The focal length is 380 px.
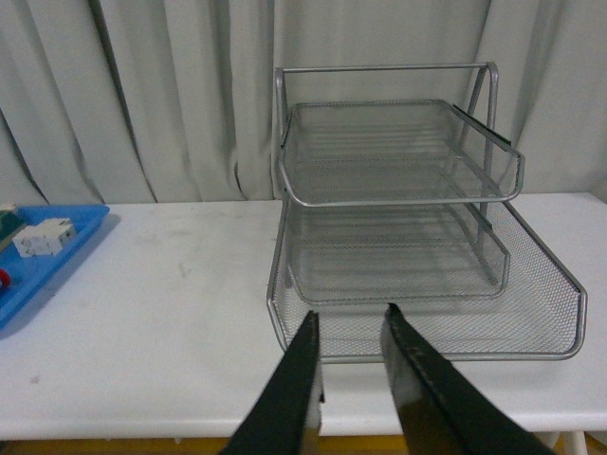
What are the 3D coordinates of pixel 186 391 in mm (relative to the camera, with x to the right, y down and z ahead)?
(-123, 167, 392)

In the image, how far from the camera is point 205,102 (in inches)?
24.31

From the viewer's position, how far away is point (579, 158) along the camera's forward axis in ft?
2.29

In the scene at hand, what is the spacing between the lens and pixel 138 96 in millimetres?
621

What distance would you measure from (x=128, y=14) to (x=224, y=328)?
485mm

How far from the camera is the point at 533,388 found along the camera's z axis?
38.1cm

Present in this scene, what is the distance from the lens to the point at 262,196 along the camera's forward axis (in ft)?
2.44

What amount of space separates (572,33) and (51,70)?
0.81m

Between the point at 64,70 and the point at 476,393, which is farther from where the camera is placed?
the point at 64,70

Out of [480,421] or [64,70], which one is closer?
[480,421]

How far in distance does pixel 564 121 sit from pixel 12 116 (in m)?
0.96

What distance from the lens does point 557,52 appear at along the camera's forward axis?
58.7 centimetres

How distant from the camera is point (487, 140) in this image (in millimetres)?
488

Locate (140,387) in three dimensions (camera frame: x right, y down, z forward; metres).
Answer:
(-0.174, 0.165, 0.399)

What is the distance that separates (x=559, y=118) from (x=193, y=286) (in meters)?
0.66

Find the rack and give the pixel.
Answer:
(398, 190)

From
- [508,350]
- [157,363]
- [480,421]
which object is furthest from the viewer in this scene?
[157,363]

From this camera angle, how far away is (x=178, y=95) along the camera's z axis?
0.62 metres
